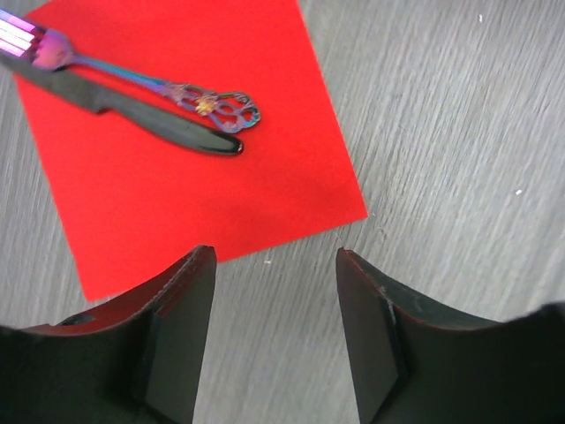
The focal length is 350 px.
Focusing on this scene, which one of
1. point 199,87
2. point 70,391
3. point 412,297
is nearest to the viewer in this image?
point 70,391

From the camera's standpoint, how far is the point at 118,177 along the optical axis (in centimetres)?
23.1

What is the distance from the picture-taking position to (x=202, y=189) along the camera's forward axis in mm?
219

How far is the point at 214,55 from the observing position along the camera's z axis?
0.211 m

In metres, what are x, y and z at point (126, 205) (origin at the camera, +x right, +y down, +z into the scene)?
(-0.105, -0.006, 0.231)

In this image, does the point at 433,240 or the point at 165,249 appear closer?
the point at 433,240

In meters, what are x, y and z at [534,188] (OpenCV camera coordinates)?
(0.132, -0.013, 0.181)

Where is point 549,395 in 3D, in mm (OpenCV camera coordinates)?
(29, 20, 38)

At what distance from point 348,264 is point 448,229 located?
9.6cm

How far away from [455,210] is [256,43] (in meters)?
0.150

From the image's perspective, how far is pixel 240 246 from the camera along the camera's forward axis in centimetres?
21.6

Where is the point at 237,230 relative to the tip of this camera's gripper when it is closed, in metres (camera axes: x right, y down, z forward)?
(-0.025, -0.008, 0.067)

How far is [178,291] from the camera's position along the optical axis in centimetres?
9.5

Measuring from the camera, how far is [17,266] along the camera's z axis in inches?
10.00

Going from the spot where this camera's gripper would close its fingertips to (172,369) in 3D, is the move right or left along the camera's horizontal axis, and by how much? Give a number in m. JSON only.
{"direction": "left", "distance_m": 0.025}

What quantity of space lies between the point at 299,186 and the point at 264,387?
0.425ft

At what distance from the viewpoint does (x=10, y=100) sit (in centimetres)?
24.5

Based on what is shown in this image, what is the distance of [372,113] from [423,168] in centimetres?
4.2

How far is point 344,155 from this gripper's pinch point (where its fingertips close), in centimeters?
8.2

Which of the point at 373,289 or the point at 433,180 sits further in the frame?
the point at 433,180

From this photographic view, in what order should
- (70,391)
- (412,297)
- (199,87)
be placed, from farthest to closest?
1. (199,87)
2. (412,297)
3. (70,391)

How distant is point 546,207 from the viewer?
180mm

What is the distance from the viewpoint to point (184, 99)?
214 mm

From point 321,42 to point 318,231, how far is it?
0.358 ft

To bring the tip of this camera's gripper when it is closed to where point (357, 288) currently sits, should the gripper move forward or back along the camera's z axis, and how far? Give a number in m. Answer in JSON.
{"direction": "back", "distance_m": 0.039}

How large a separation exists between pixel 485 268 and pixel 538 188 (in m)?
0.050

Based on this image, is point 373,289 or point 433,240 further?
point 433,240
